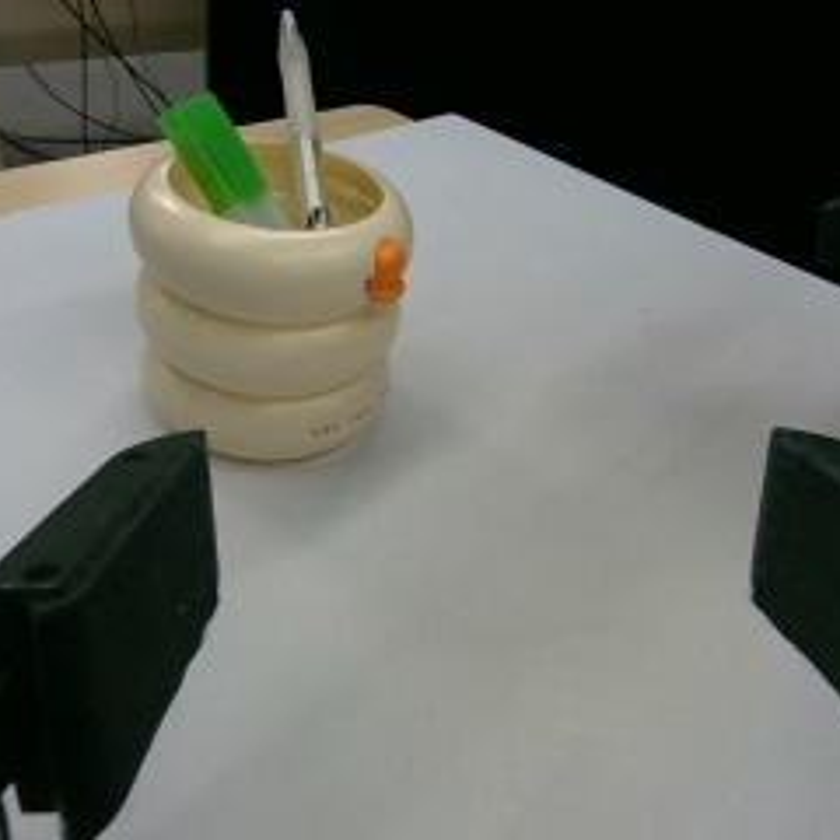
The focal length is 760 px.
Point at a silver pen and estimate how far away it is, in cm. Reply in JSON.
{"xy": [288, 43], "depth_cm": 29.2}
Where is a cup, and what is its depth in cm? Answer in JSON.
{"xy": [271, 306], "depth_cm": 25.0}
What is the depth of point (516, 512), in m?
0.304
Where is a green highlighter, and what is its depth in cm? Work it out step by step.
Location: (197, 127)
Opposite edges: (200, 185), (251, 154)
Size in the image = √((251 - 200)² + (185 - 154)²) = 60 px
Physical size ≈ 2.2 cm
Depth = focal length × physical size / size in the image = 760 × 2.2 / 60 = 27.9 cm
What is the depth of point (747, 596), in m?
0.290
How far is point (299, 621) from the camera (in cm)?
25.0
